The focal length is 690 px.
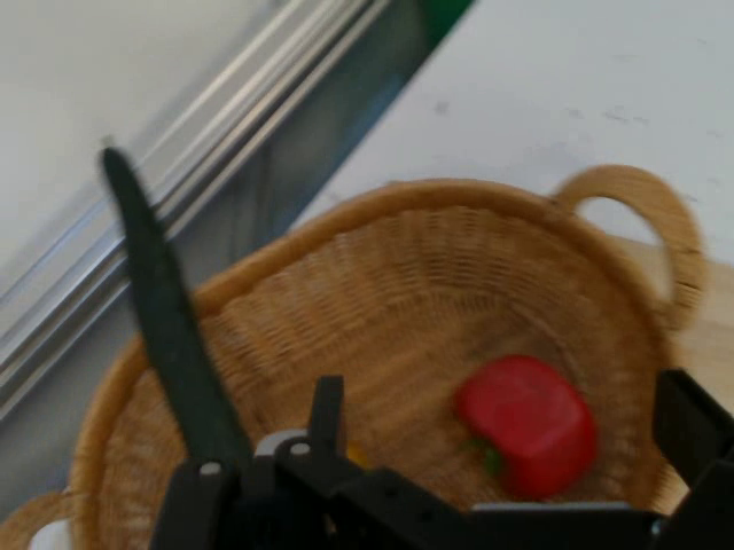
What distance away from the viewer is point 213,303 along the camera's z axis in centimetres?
45.6

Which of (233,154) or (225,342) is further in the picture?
(233,154)

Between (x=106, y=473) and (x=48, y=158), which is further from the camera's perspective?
(x=48, y=158)

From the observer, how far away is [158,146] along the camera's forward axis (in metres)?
0.654

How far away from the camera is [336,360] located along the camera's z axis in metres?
0.484

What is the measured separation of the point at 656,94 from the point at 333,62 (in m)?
0.320

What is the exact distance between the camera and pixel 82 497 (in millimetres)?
405

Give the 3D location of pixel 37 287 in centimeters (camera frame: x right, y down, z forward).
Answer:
(-27.9, 1.1, 59.1)

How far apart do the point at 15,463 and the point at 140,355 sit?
308mm

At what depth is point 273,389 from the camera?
0.478 meters

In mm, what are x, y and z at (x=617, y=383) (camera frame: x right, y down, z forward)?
(152, 67, 426)

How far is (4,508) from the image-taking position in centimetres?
67.1

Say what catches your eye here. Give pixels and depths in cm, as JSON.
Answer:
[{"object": "basket", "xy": [436, 275], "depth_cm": 50.0}, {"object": "cucumber", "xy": [173, 321], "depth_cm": 41.0}]

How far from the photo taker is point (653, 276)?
1.612 ft

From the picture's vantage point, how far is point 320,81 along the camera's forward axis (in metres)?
0.727

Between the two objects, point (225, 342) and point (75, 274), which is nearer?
point (225, 342)

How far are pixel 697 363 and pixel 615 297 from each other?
0.276ft

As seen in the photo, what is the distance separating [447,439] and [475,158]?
250 mm
